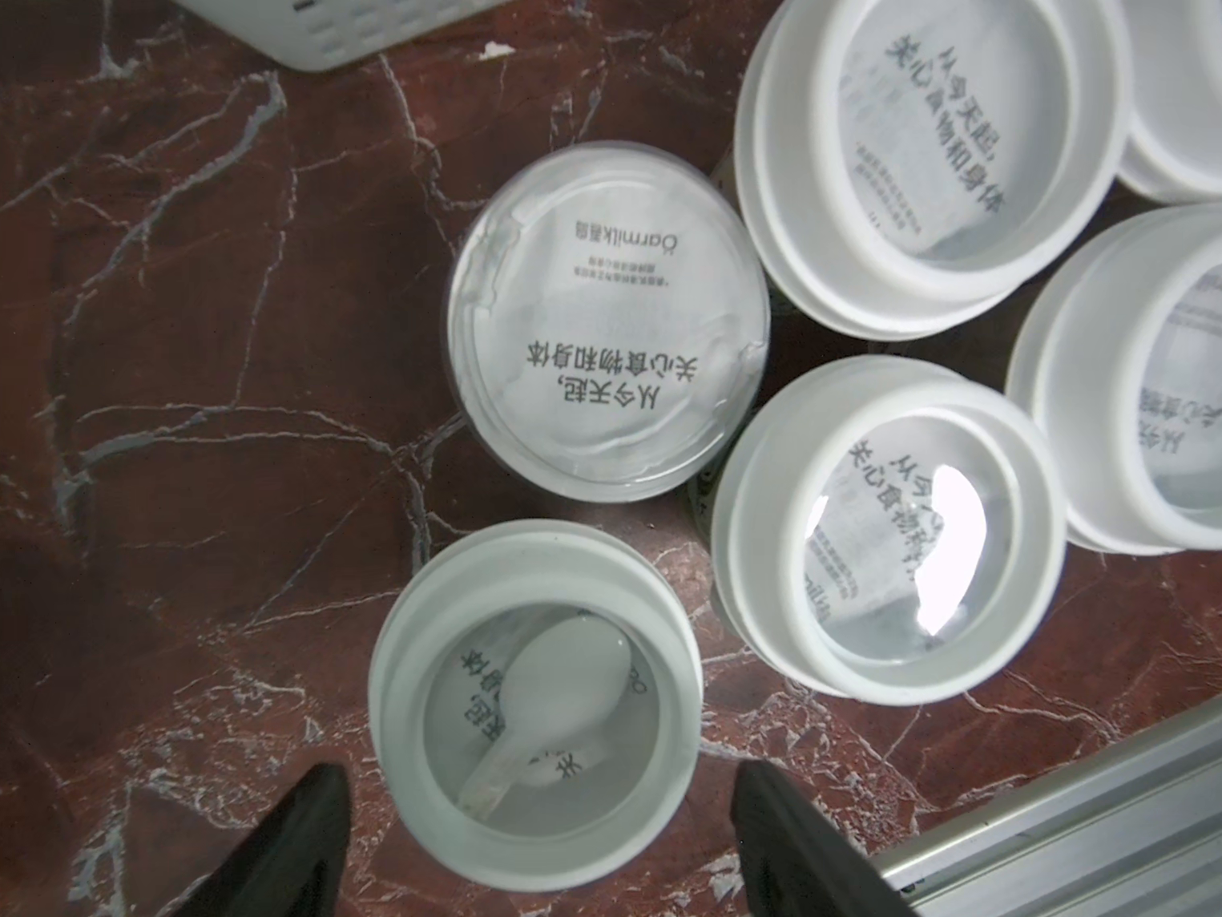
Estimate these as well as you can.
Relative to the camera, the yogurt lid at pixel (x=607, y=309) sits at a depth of 12.0 centimetres.
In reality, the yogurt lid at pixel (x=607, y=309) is 6.9 centimetres wide.
